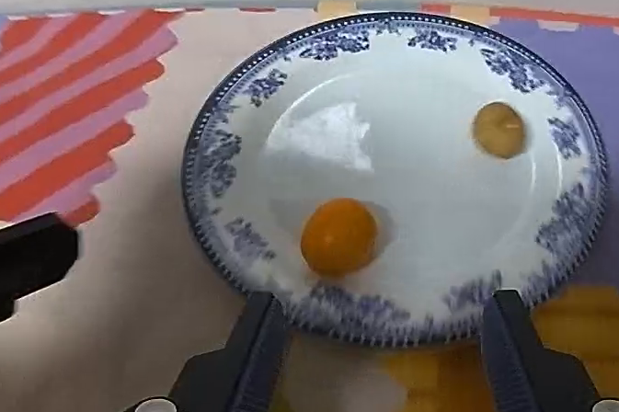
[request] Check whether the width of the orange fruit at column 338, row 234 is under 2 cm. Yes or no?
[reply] No.
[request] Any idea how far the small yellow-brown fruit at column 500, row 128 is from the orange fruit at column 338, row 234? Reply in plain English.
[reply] The 3D distance between the small yellow-brown fruit at column 500, row 128 and the orange fruit at column 338, row 234 comes to 10.6 cm.
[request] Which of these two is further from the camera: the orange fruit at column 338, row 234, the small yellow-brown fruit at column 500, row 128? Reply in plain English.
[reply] In terms of distance to the camera, between the orange fruit at column 338, row 234 and the small yellow-brown fruit at column 500, row 128 the larger belongs to the small yellow-brown fruit.
